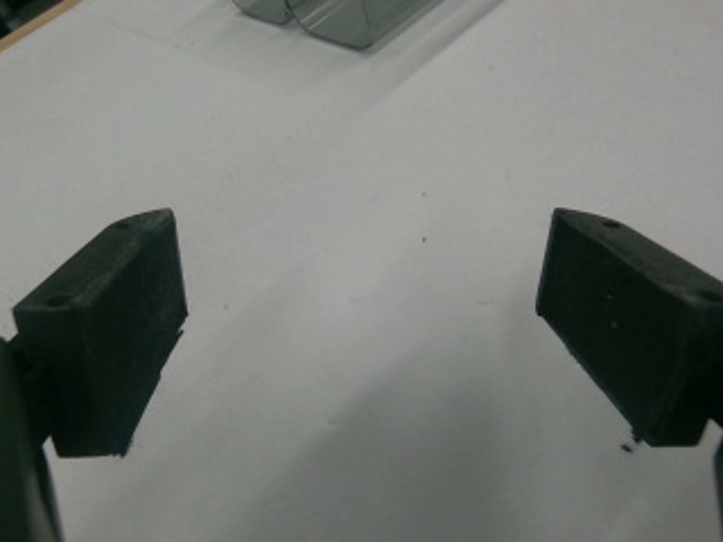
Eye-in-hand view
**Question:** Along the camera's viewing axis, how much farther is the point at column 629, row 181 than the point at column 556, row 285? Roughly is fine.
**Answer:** around 44 millimeters

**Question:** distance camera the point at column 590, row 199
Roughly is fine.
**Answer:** around 146 millimeters

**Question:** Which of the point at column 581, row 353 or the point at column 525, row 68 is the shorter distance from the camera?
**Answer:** the point at column 581, row 353

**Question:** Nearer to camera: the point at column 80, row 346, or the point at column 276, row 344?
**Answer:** the point at column 80, row 346

